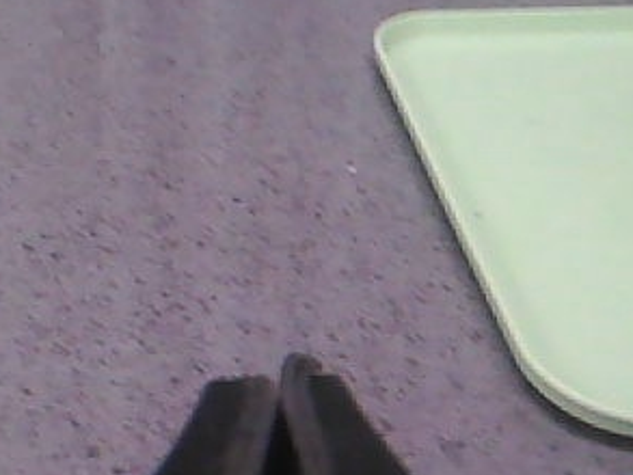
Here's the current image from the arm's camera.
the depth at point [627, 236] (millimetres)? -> ~392 mm.
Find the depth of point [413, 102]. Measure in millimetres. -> ~461 mm.
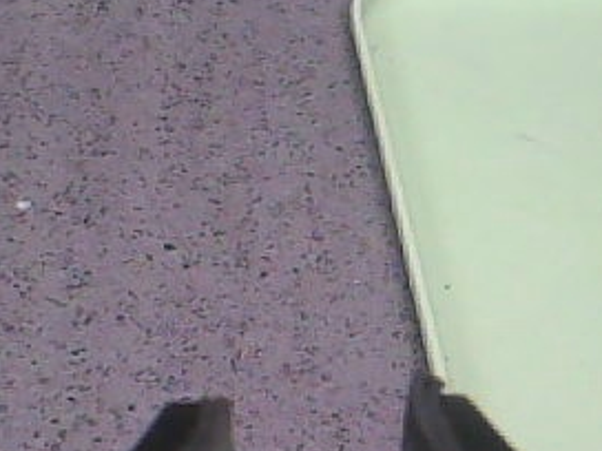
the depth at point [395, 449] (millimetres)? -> ~312 mm.
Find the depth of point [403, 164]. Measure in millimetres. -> ~378 mm.
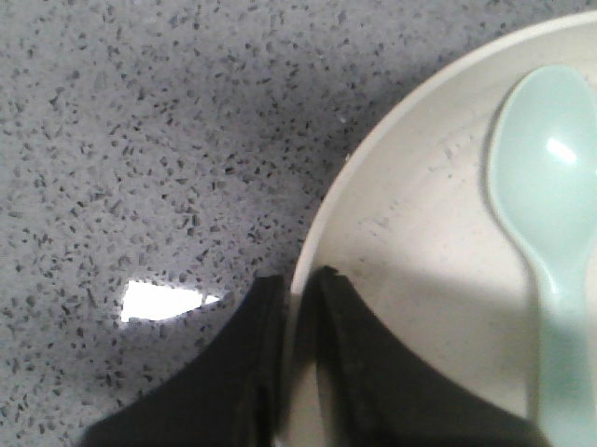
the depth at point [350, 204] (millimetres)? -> ~129 mm.
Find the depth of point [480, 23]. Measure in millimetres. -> ~141 mm.
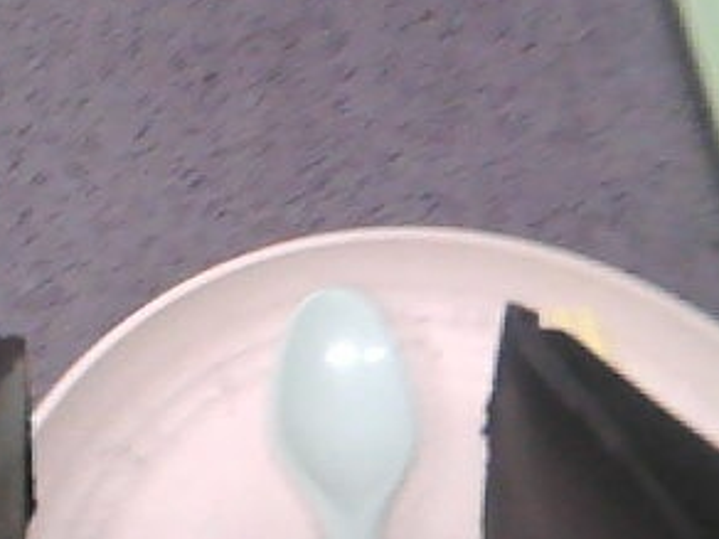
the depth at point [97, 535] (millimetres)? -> ~268 mm.
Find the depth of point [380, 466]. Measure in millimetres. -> ~276 mm.
